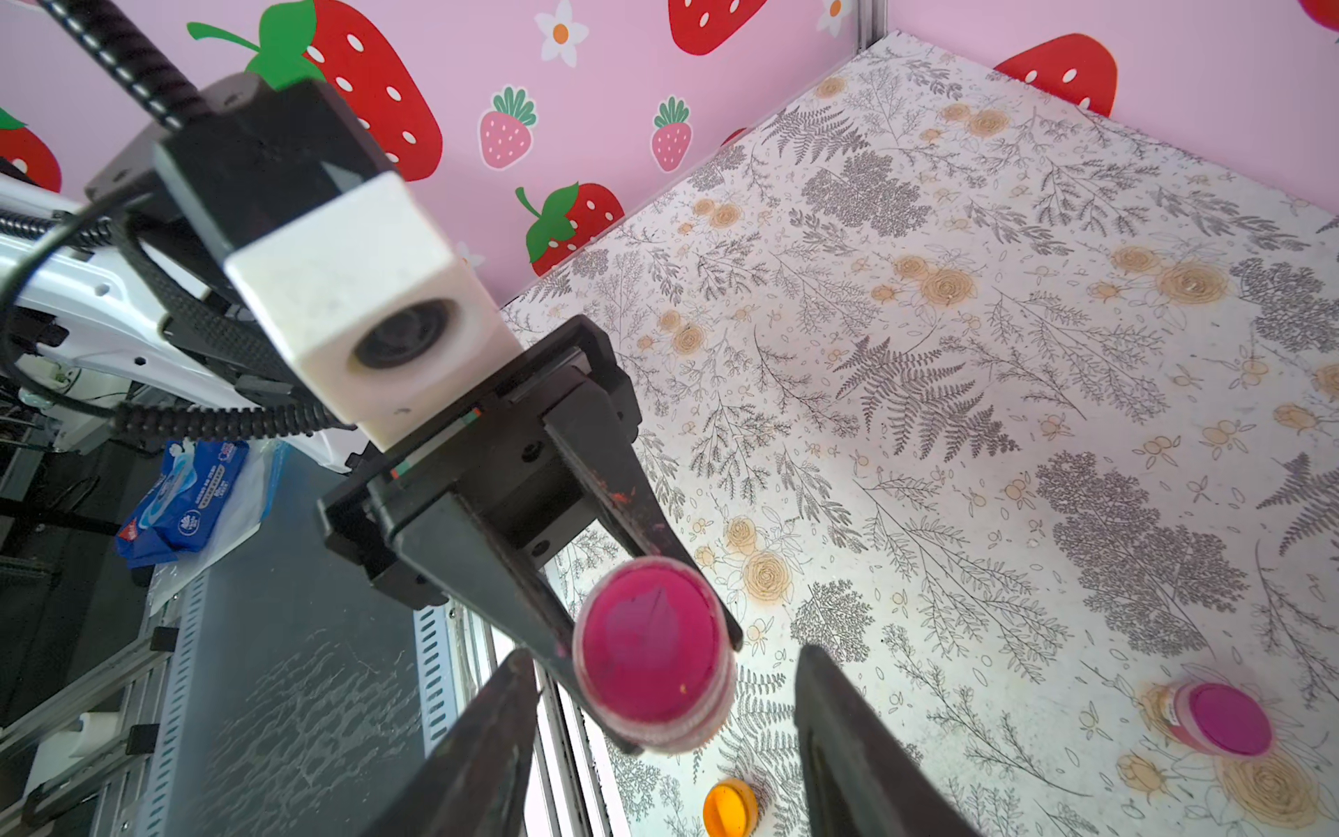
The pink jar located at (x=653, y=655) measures 3.1 centimeters across.
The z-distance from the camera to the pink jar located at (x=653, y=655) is 9.3 centimeters.
